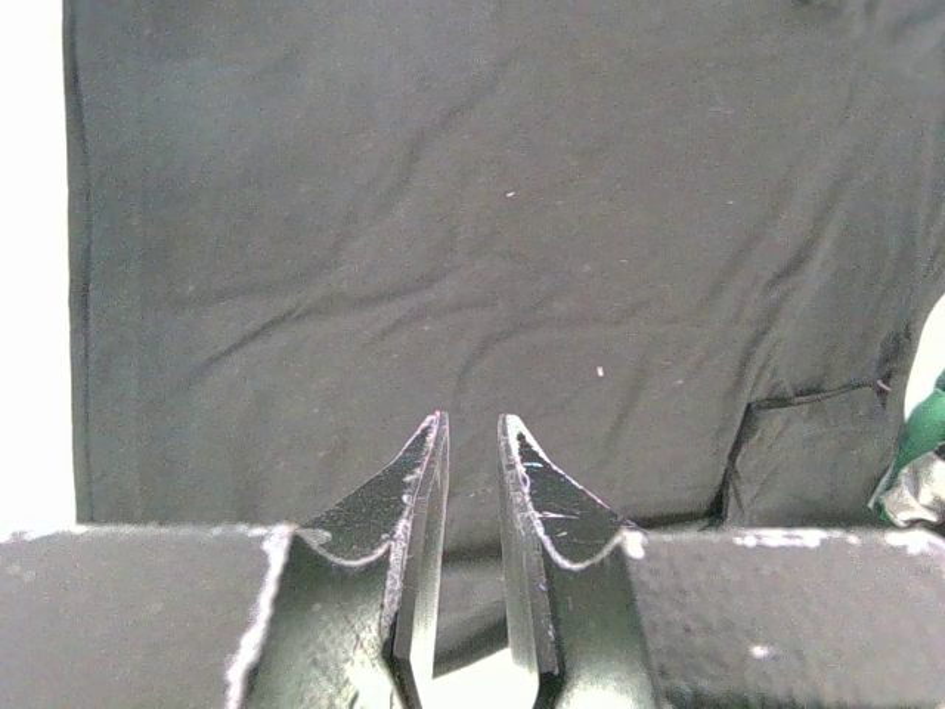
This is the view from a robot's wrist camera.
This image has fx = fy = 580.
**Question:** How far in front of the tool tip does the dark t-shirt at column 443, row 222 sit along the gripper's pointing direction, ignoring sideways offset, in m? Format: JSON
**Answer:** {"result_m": 0.182}

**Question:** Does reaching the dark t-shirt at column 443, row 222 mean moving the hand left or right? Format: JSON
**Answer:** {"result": "left"}

